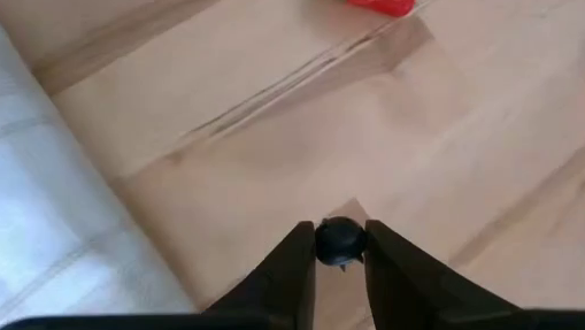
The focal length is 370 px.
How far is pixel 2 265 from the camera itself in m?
0.099

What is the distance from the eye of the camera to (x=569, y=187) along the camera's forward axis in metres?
0.138

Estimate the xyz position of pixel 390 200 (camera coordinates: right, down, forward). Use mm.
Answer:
(35, 13, 133)

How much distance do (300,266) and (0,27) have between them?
0.124 m

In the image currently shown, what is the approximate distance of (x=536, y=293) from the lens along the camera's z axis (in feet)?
0.429

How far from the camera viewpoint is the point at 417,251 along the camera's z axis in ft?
0.272

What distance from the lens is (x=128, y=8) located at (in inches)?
5.43

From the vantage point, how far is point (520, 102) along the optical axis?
0.465 ft

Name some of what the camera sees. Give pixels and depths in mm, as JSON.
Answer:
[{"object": "small dark berry", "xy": [338, 242], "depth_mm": 103}]

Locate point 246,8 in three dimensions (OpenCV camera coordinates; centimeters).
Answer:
(-1.7, -5.8, 14.1)

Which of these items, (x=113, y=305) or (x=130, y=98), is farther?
(x=130, y=98)

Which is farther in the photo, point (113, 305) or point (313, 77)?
point (313, 77)

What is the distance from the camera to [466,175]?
136 mm

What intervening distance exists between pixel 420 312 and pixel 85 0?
148mm

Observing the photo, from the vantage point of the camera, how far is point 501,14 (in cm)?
14.8

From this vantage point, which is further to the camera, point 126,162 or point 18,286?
point 126,162

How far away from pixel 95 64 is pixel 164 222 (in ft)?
0.200

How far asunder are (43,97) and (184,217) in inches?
2.23
